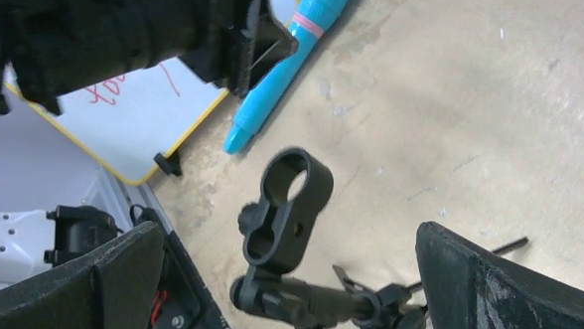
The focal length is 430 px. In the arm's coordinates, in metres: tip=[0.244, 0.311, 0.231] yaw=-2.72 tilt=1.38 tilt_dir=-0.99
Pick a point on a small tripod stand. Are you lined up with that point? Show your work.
Small tripod stand: pixel (269, 295)
Spot straight below the gripper: (488, 305)
Error right in the picture ≈ -0.031 m
Error up in the picture ≈ -0.016 m, after correcting for the viewing angle (in raw pixels, the point is above the landing spot)
Picture right, in the arm's axes = (cos(yaw), sin(yaw)) = (cos(-2.72), sin(-2.72)) = (-0.912, -0.409)
Picture up, in the arm's axes = (-sin(yaw), cos(yaw)) = (0.409, -0.912)
Move = error right * picture right + error up * picture up = -0.031 * (-0.912, -0.409) + (-0.016) * (0.409, -0.912) = (0.022, 0.027) m
Goal = tip + move = (0.244, 0.311) + (0.022, 0.027) = (0.266, 0.338) m
Length of the move = sqrt(0.022^2 + 0.027^2) = 0.035 m
Lined up (within 0.02 m)? 0.035 >= 0.02, so no
